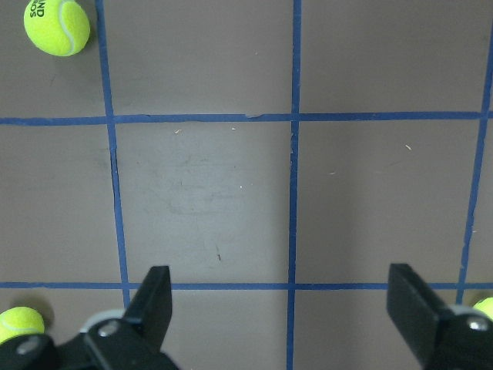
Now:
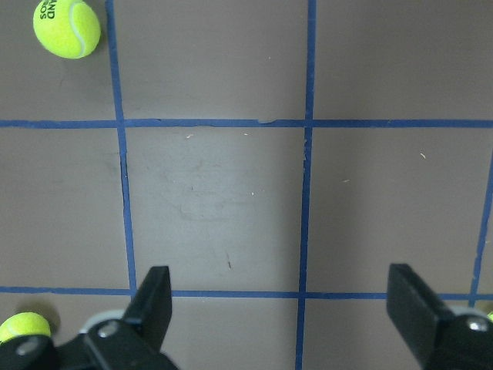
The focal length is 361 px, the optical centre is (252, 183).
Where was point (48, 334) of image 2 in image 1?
[43, 328]
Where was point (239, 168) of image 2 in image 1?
[228, 162]
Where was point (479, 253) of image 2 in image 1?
[465, 244]
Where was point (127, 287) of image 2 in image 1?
[119, 280]
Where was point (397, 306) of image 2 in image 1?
on the gripper
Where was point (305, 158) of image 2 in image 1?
[292, 151]
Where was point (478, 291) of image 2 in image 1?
[466, 280]
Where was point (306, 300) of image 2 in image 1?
[296, 291]
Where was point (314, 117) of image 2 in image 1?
[301, 111]
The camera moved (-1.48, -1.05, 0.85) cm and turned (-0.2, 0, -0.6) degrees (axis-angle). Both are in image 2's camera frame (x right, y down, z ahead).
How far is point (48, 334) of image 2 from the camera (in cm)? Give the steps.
Match in image 1: (43, 328)
Lens distortion: small
With the camera's turn undone = (43, 328) rotated by (0.2, 0, 0.6) degrees = (42, 324)
Disparity in y = 324 - 334 = -10 px
Pixels from centre = 324 - 183 = 141 px
Depth = (focal length · move down - pixels from centre · move ahead) / disparity = (361 · (-1.05) - 141 · 0.85) / (-10) = (-379.05 - 119.85) / (-10) = -498.9 / (-10) = 49.9 cm
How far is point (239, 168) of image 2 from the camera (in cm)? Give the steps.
Match in image 1: (228, 162)
Lens distortion: small
With the camera's turn undone = (228, 162) rotated by (0.2, 0, 0.6) degrees = (228, 160)
Disparity in x = 228 - 239 = -11 px
Pixels from centre = 228 - 252 = -24 px
Depth = (focal length · move right - pixels from centre · move ahead) / disparity = (361 · (-1.48) - (-24) · 0.85) / (-11) = (-534.28 - (-20.4)) / (-11) = -513.88 / (-11) = 46.7 cm
